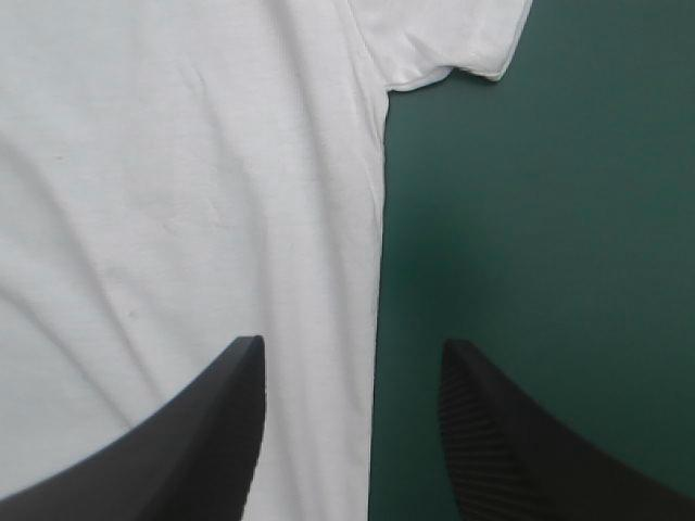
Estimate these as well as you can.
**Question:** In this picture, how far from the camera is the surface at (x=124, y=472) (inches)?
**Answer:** ~2.7 inches.

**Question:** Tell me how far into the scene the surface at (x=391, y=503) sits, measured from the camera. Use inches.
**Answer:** ~11.3 inches.

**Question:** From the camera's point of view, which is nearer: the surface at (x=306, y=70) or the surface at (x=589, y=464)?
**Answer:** The surface at (x=589, y=464).

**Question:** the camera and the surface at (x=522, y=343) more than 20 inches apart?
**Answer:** No.

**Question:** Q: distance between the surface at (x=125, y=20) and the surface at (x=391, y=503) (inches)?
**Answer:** ~11.6 inches.

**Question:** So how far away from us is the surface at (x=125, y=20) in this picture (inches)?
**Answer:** ~11.4 inches.

